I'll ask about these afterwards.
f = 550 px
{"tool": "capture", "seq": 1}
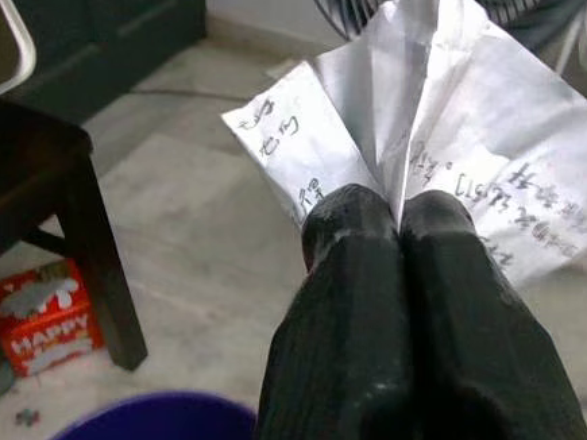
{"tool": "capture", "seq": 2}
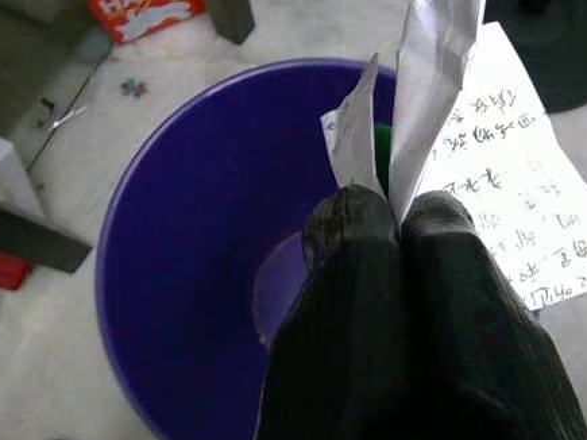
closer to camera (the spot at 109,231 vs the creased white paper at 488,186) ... the creased white paper at 488,186
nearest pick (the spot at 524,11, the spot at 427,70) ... the spot at 427,70
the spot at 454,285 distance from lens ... 66 millimetres
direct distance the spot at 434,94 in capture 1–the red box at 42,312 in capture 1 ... 841 millimetres
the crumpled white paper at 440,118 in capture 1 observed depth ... 115 millimetres
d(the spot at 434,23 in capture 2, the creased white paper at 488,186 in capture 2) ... 38 millimetres
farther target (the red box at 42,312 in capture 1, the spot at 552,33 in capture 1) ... the red box at 42,312 in capture 1
